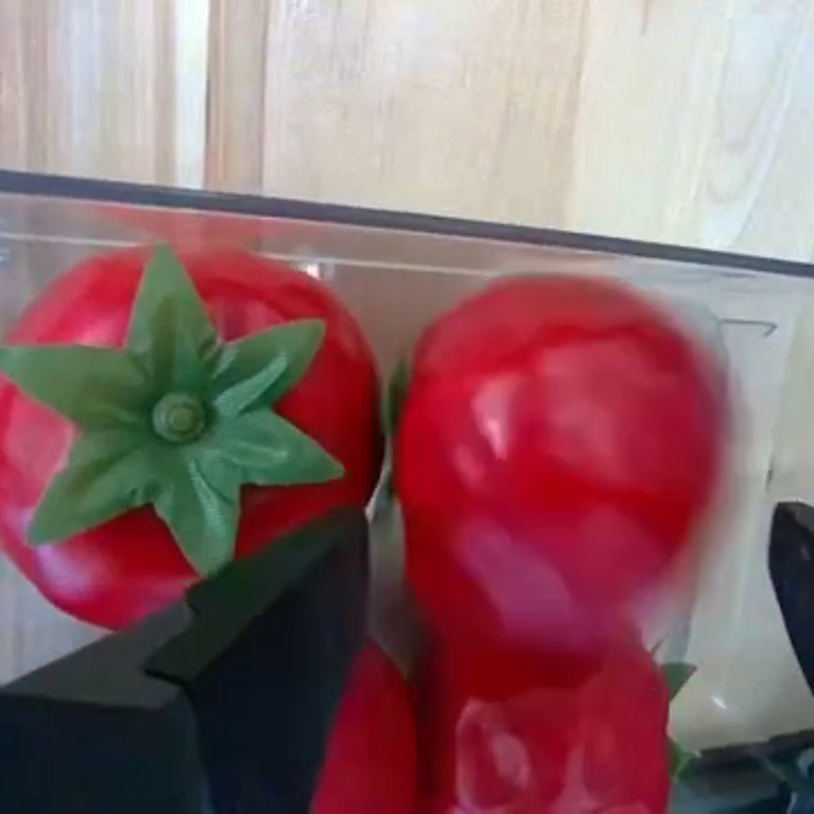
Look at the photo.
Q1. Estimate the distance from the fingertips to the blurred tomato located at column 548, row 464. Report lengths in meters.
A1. 0.018m.

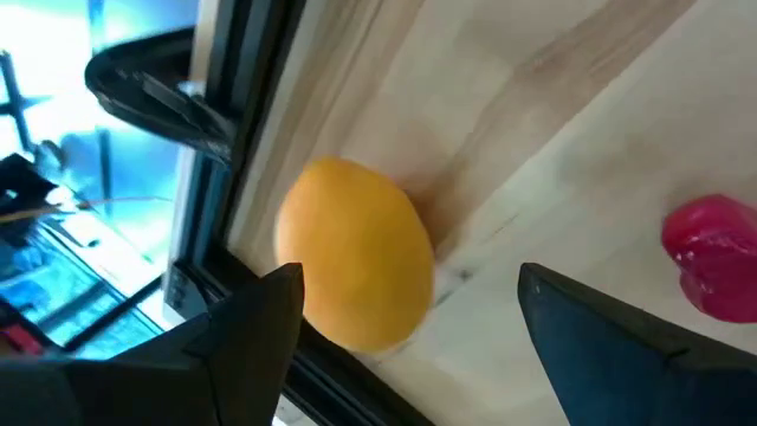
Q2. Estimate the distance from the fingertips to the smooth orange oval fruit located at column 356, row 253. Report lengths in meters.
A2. 0.028m.

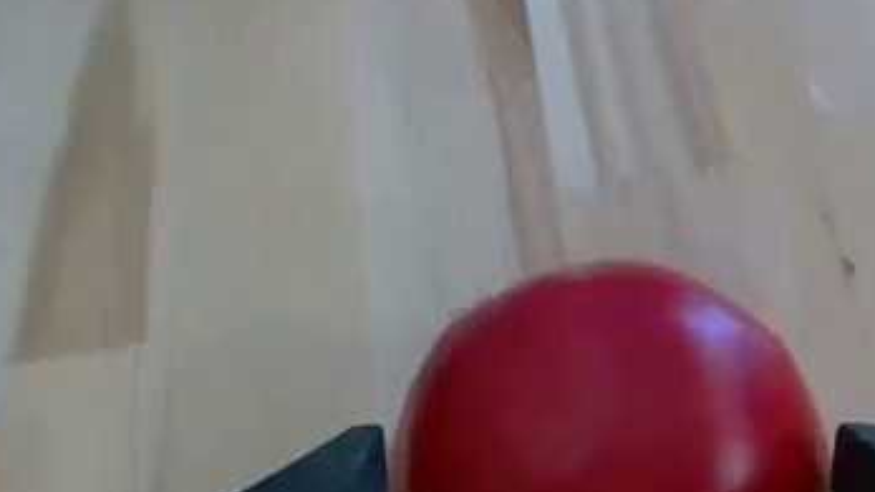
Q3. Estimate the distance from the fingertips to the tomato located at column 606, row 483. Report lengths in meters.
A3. 0.006m.

